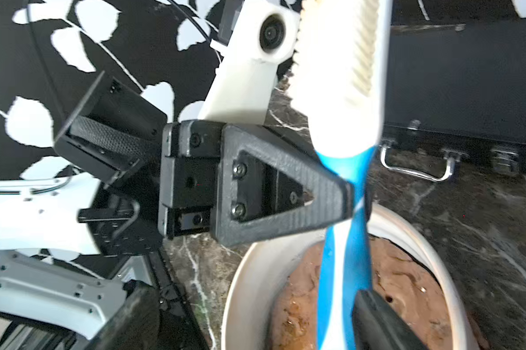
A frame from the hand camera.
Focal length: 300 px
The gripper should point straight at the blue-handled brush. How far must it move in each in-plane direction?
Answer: right: 31mm and up: 51mm
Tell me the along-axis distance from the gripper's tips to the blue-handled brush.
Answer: around 45mm
